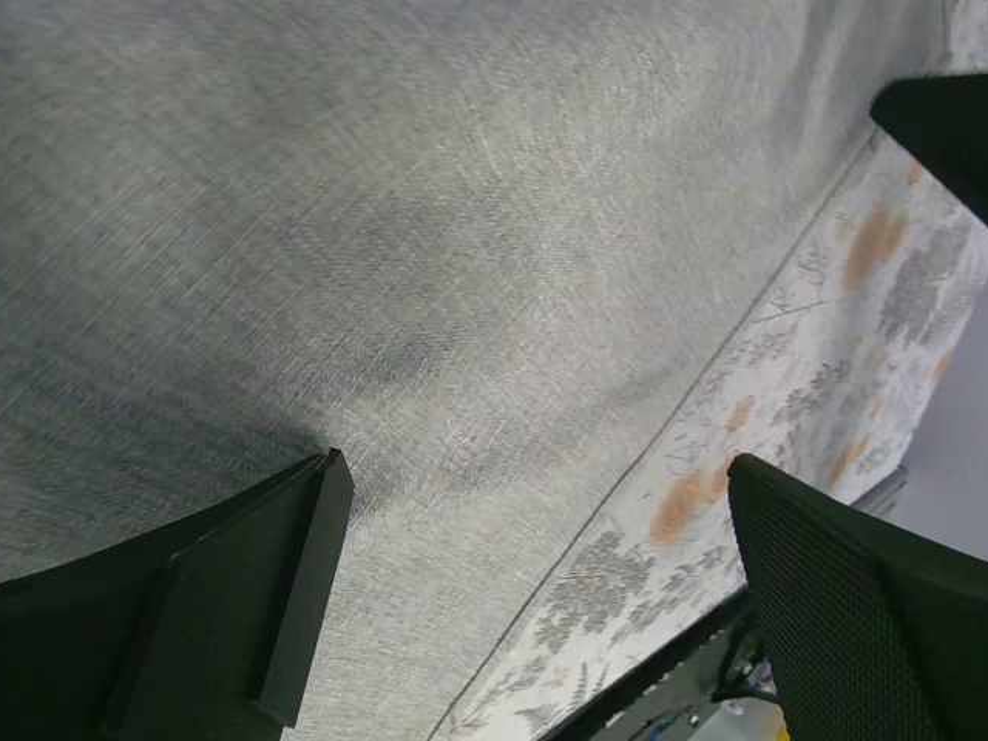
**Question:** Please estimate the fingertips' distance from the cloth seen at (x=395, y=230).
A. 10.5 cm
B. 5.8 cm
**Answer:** B. 5.8 cm

